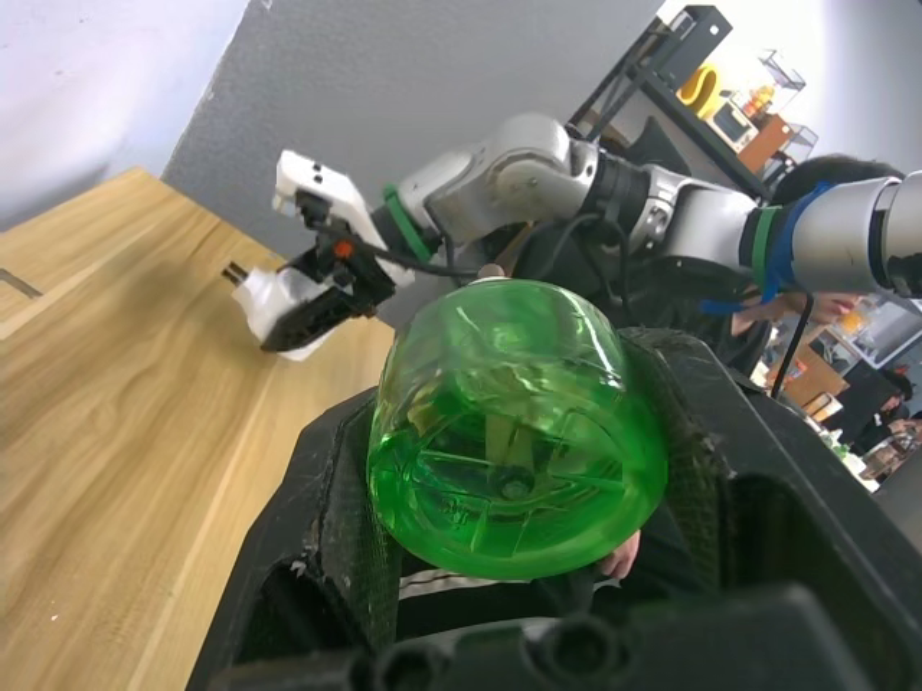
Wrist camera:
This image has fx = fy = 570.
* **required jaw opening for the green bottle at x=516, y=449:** 3.9 cm
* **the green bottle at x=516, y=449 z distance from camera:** 7.6 cm
